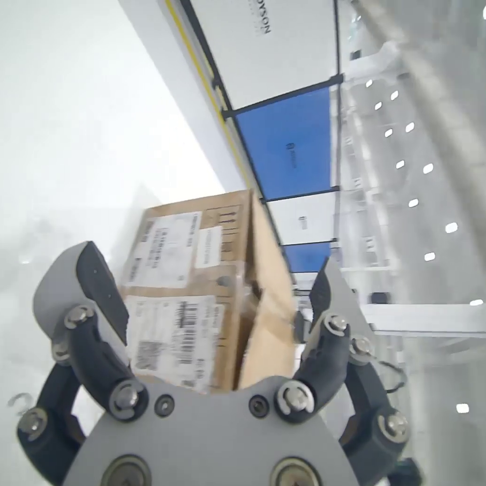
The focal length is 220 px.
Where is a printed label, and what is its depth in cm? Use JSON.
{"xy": [209, 238], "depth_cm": 25.9}
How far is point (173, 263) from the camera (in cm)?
26.7
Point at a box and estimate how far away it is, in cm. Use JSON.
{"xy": [205, 286], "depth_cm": 23.9}
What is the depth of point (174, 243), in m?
0.278
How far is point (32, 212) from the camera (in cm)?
19.9
